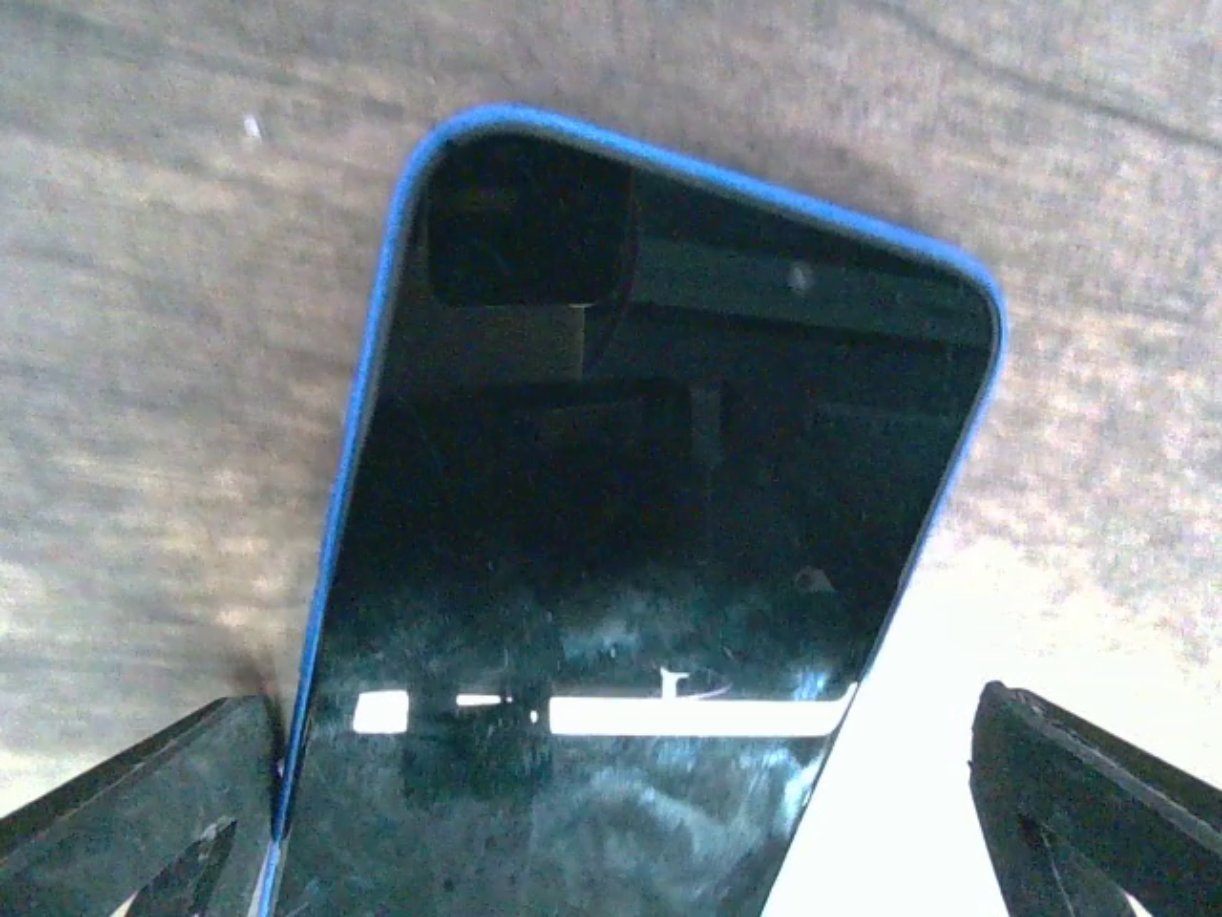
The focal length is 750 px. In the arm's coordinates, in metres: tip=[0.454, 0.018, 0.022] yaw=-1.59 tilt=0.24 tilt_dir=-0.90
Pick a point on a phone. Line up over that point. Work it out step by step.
Phone: at (669, 392)
Where the gripper would land: (617, 719)
Error right in the image ≈ 0.006 m
Error up in the image ≈ 0.043 m
Image right, in the arm's axes = (cos(yaw), sin(yaw)) = (cos(-1.59), sin(-1.59)) = (-0.019, -1.000)
Image up, in the arm's axes = (-sin(yaw), cos(yaw)) = (1.000, -0.019)
Move = error right × image right + error up × image up = 0.006 × (-0.019, -1.000) + 0.043 × (1.000, -0.019) = (0.043, -0.007) m
Target = tip + move = (0.454, 0.018) + (0.043, -0.007) = (0.497, 0.011) m
Length of the move = √(0.043² + (-0.007)²) = 0.044 m
Lined up already (within 0.02 m)? 0.044 ≥ 0.02, so no
